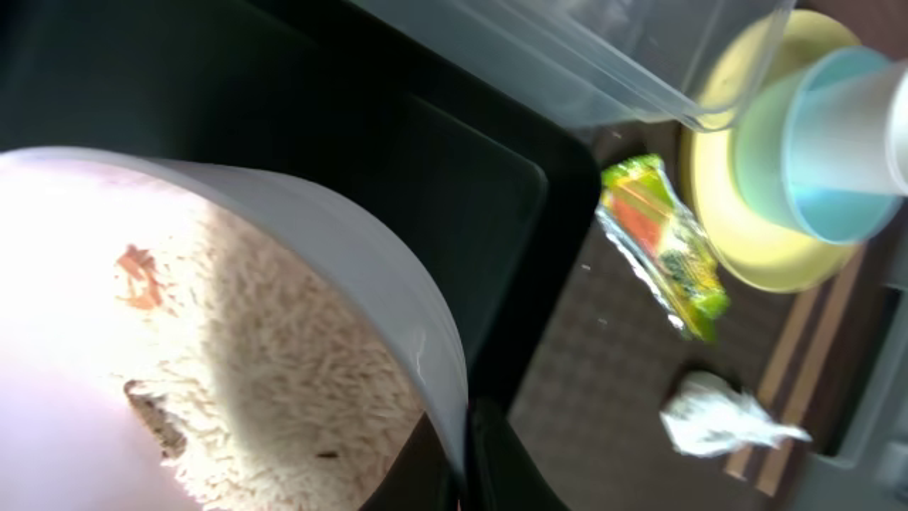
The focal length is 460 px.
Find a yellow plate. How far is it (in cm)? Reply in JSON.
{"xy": [783, 261], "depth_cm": 33.5}
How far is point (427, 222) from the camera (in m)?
0.25
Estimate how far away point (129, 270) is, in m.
0.11
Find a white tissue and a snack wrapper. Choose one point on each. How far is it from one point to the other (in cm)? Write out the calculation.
White tissue: pixel (717, 420), depth ≈ 31.2 cm
Snack wrapper: pixel (654, 232), depth ≈ 29.7 cm
Difference across the image ≈ 13.7 cm
Depth difference = 31.2 − 29.7 = 1.5 cm
Straight-line distance = √(difference across the image² + depth difference²) = √(13.7² + 1.5²) = 13.8 cm
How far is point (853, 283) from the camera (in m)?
0.38
